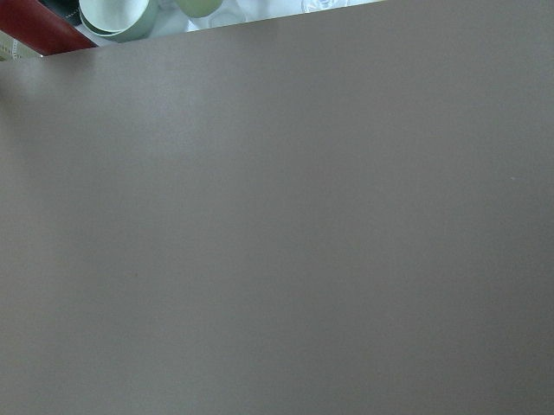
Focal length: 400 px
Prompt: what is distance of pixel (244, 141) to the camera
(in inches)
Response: 19.2

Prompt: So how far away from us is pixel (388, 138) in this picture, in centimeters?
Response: 44.2

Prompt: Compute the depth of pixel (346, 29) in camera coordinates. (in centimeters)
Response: 47.3

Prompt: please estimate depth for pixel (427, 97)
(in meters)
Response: 0.437

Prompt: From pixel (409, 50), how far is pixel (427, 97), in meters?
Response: 0.059

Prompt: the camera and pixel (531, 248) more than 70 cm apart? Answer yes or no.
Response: no

